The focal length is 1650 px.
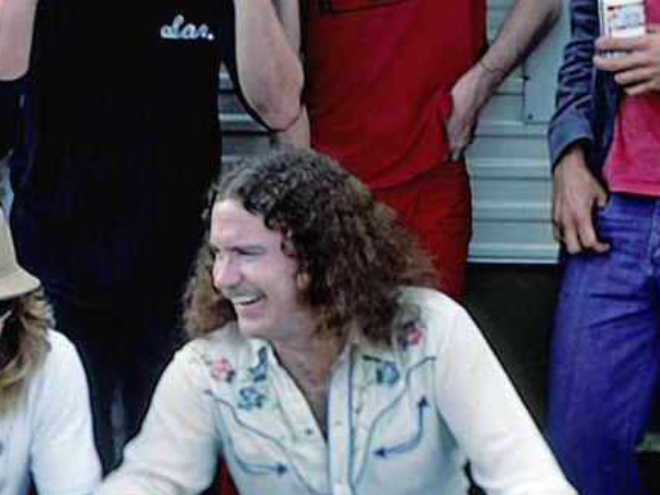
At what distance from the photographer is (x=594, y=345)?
315 centimetres

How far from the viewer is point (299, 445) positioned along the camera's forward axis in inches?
107

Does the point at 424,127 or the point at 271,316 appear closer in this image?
the point at 271,316

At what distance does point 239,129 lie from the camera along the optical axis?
3.65 metres

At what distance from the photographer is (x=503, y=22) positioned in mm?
3538

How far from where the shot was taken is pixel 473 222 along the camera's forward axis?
3660 mm

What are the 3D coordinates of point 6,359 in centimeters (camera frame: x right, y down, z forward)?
(-55, 19, 280)

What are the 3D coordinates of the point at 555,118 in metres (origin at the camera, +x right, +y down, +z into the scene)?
(0.44, -0.25, 3.26)

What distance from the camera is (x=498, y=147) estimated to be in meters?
3.62

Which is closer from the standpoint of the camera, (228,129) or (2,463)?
(2,463)

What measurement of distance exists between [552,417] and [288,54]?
87 centimetres

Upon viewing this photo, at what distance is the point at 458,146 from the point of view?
3.37 m

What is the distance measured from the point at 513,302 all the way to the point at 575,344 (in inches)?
20.1

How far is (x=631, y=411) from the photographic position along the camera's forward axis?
3152 millimetres

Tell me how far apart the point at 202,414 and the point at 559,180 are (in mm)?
894

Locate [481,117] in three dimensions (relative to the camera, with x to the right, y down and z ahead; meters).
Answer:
(0.33, -0.28, 3.60)

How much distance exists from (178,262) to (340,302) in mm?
636

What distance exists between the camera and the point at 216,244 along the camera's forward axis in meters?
2.64

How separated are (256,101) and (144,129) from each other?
236mm

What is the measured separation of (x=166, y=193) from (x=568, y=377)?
84 centimetres

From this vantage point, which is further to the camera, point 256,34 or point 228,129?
point 228,129
